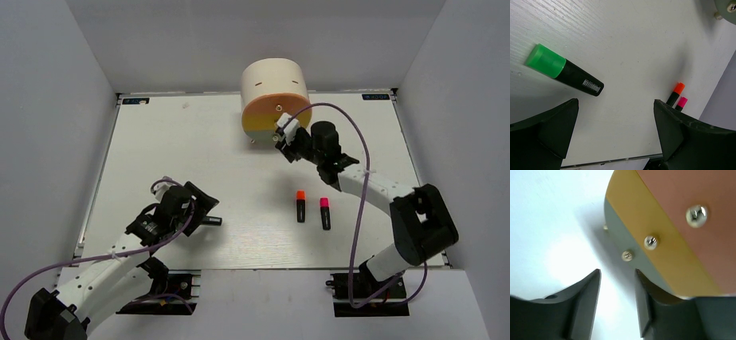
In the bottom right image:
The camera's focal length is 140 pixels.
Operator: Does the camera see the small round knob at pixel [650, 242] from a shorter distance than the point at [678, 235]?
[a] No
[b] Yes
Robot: a
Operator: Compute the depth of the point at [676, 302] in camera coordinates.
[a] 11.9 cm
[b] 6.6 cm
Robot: b
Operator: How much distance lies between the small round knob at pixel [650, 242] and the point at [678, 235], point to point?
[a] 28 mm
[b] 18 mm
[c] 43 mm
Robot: c
